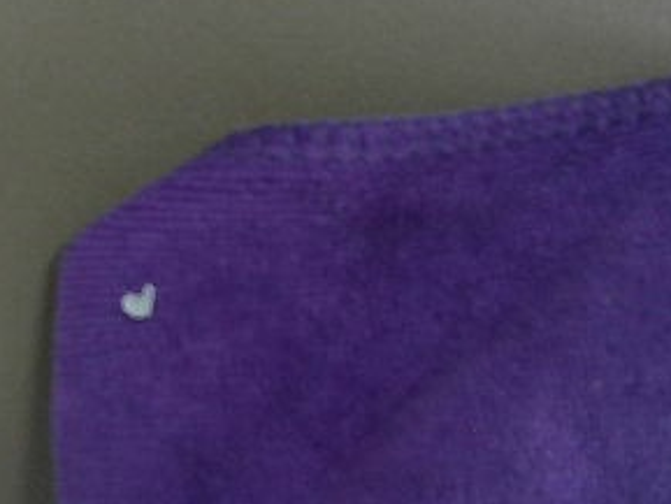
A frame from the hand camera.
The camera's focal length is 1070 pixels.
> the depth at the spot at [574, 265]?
Approx. 0.142 m.
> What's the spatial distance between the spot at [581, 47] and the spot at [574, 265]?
Approx. 0.034 m.
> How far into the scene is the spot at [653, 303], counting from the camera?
Approx. 0.139 m.
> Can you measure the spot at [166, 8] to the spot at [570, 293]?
Approx. 0.064 m.
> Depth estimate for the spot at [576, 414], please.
Approx. 0.132 m.
